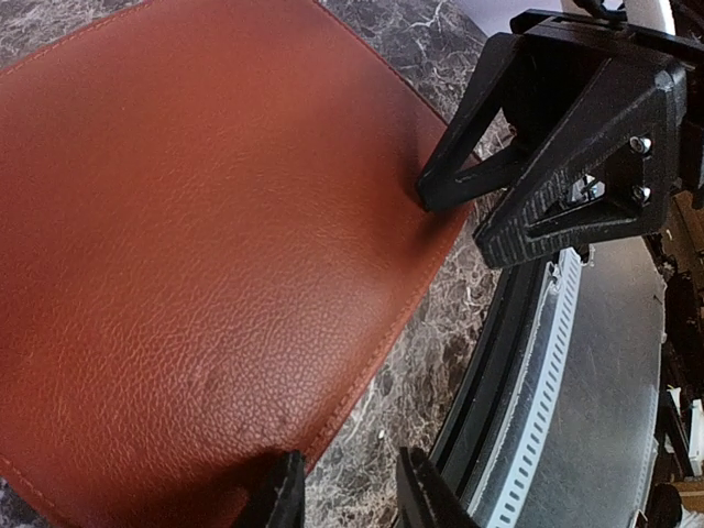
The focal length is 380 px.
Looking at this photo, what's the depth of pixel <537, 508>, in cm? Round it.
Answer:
26 centimetres.
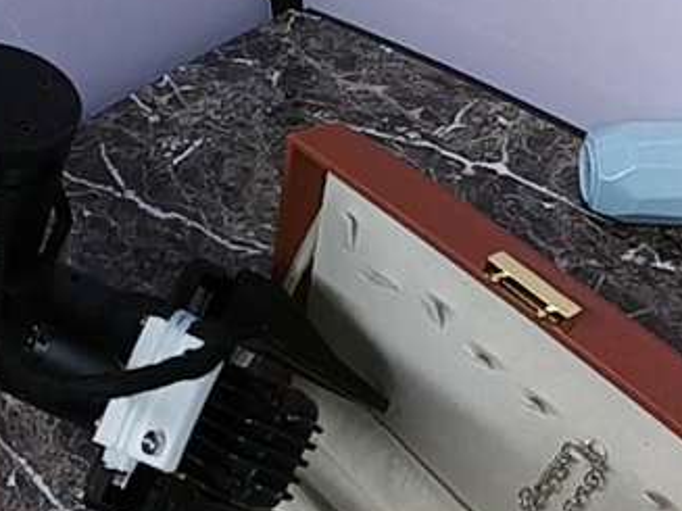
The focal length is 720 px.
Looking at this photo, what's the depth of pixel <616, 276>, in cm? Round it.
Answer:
50 centimetres.
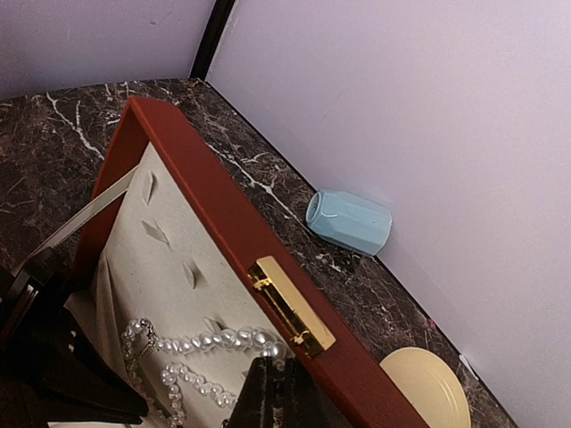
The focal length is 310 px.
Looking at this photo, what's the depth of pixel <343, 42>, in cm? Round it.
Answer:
44 centimetres.
